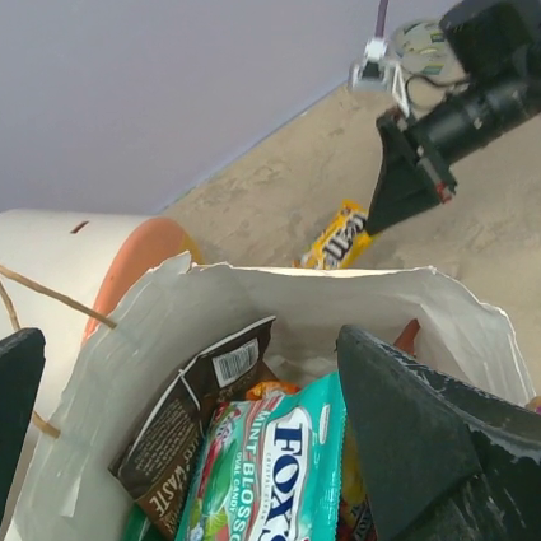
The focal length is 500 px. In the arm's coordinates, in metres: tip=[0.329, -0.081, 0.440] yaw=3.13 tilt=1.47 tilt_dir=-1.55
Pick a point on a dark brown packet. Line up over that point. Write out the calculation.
Dark brown packet: pixel (154, 466)
Going straight down, the gripper lands at: (279, 475)
Gap right in the picture ≈ -0.090 m
Gap up in the picture ≈ 0.016 m
Picture right, in the arm's axes = (cos(yaw), sin(yaw)) = (cos(3.13), sin(3.13)) = (-1.000, 0.012)
Picture up, in the arm's axes = (-sin(yaw), cos(yaw)) = (-0.012, -1.000)
Move = gap right · picture right + gap up · picture up = -0.090 · (-1.000, 0.012) + 0.016 · (-0.012, -1.000) = (0.090, -0.017) m
Goal = tip + move = (0.329, -0.081) + (0.090, -0.017) = (0.419, -0.098) m
Distance to move = √(0.090² + (-0.017)²) = 0.092 m
Lined up to begin with (within 0.02 m)? 0.092 ≥ 0.02, so no
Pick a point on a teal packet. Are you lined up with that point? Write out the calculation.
Teal packet: pixel (265, 490)
Going straight down, the gripper lands at: (279, 475)
Gap right in the picture ≈ -0.010 m
Gap up in the picture ≈ -0.007 m
Picture right, in the arm's axes = (cos(yaw), sin(yaw)) = (cos(3.13), sin(3.13)) = (-1.000, 0.012)
Picture up, in the arm's axes = (-sin(yaw), cos(yaw)) = (-0.012, -1.000)
Move = gap right · picture right + gap up · picture up = -0.010 · (-1.000, 0.012) + (-0.007) · (-0.012, -1.000) = (0.010, 0.007) m
Goal = tip + move = (0.329, -0.081) + (0.010, 0.007) = (0.339, -0.074) m
Distance to move = √(0.010² + 0.007²) = 0.012 m
Lined up (within 0.02 m)? 0.012 < 0.02, so yes
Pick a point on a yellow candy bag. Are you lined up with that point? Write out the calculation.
Yellow candy bag: pixel (344, 239)
Going straight down, the gripper lands at: (279, 475)
Gap right in the picture ≈ 0.072 m
Gap up in the picture ≈ 0.254 m
Picture right, in the arm's axes = (cos(yaw), sin(yaw)) = (cos(3.13), sin(3.13)) = (-1.000, 0.012)
Picture up, in the arm's axes = (-sin(yaw), cos(yaw)) = (-0.012, -1.000)
Move = gap right · picture right + gap up · picture up = 0.072 · (-1.000, 0.012) + 0.254 · (-0.012, -1.000) = (-0.075, -0.253) m
Goal = tip + move = (0.329, -0.081) + (-0.075, -0.253) = (0.254, -0.334) m
Distance to move = √((-0.075)² + (-0.253)²) = 0.264 m
Lined up (within 0.02 m)? 0.264 ≥ 0.02, so no
